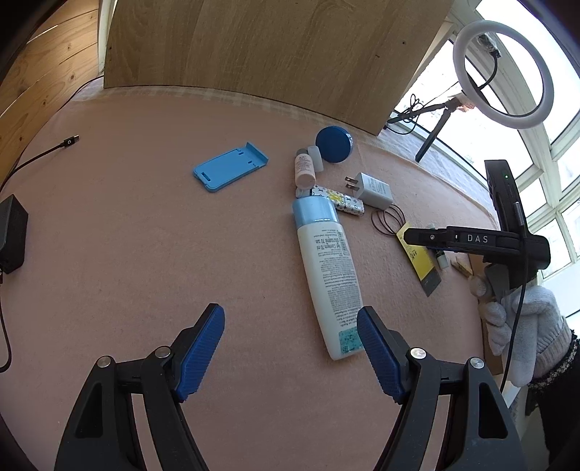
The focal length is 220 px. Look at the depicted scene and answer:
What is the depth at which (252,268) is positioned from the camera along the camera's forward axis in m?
0.181

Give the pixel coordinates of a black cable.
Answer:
(40,156)

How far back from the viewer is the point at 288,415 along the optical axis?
0.443 feet

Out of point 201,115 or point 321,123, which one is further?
point 321,123

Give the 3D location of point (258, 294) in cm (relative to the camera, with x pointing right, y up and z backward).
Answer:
(-2.6, -3.8, -17.3)

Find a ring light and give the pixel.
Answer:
[504, 73]

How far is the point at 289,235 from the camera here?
207 millimetres

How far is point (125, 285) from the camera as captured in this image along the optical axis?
0.136 meters

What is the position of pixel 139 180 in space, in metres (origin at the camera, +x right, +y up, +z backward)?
(-0.151, 0.066, -0.177)

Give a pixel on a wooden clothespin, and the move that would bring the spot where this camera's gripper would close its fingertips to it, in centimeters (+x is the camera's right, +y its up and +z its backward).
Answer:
(460, 266), offset (27.6, 0.3, -15.4)

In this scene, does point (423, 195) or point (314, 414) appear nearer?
point (314, 414)

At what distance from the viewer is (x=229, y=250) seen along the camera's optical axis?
0.181 m

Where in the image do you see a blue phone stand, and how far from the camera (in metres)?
(230, 167), 0.214 metres

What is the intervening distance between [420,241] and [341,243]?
10.0 centimetres

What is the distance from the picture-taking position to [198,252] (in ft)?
0.559

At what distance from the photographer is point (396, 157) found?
1.217ft

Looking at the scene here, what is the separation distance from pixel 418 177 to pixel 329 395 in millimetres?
402

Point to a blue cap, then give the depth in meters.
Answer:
(334, 145), 0.261 meters

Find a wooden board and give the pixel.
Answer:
(254, 47)

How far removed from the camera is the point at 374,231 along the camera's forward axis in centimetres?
25.2

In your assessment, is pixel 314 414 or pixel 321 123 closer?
pixel 314 414

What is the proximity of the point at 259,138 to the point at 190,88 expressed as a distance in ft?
0.585

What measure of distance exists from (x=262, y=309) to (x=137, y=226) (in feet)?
0.423
